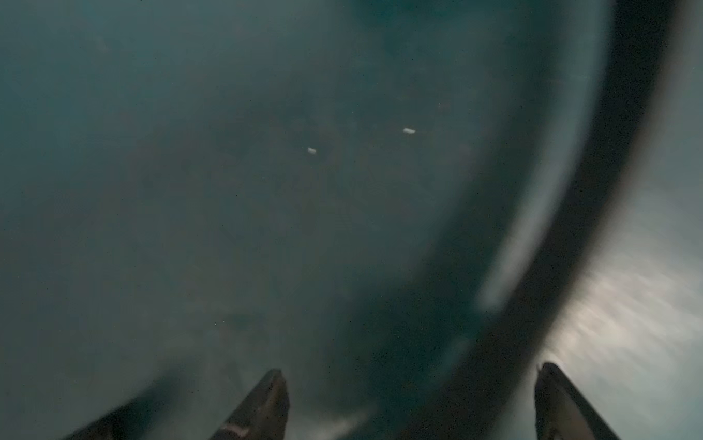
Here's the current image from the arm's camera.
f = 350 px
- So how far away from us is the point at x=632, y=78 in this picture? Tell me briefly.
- In camera coordinates, the point at x=632, y=78 has a depth of 9.7 cm.
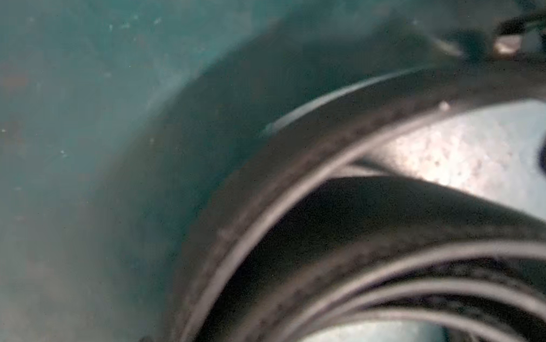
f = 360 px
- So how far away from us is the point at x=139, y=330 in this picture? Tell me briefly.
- In camera coordinates, the point at x=139, y=330 has a depth of 10.0 cm.
